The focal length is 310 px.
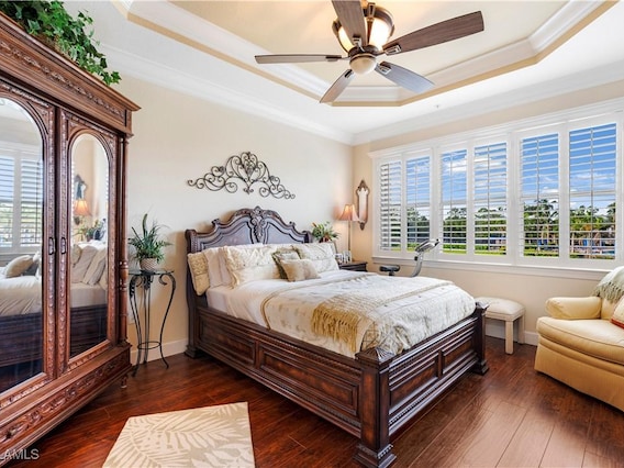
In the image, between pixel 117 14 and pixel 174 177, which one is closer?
pixel 117 14

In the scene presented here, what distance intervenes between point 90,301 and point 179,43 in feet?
7.57

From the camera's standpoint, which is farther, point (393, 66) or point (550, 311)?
point (550, 311)

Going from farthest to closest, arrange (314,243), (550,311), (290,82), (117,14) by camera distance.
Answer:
(314,243), (290,82), (550,311), (117,14)

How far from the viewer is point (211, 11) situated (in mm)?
2584

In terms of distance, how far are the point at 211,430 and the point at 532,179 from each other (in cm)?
418

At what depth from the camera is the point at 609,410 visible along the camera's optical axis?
7.46ft

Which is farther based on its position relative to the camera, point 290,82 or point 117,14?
point 290,82

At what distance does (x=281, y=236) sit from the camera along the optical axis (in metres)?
4.37

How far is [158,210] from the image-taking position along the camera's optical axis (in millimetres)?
3306

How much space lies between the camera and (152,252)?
3.04 metres

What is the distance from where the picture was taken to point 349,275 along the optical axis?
3.60 m

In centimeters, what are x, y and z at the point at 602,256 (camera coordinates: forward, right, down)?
(328, 307, 24)

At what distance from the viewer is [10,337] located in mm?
1647

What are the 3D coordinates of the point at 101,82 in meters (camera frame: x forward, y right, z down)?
(2.12, -1.41, -1.01)

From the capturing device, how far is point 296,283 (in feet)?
9.87

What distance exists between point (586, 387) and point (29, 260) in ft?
12.8

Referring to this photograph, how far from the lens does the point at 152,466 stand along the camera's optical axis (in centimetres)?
176

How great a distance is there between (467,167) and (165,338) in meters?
4.31

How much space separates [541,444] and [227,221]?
11.3 feet

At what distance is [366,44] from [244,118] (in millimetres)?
2310

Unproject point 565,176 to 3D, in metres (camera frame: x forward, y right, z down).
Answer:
(3.50, 2.85, -0.65)

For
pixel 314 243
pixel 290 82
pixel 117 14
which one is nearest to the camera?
pixel 117 14
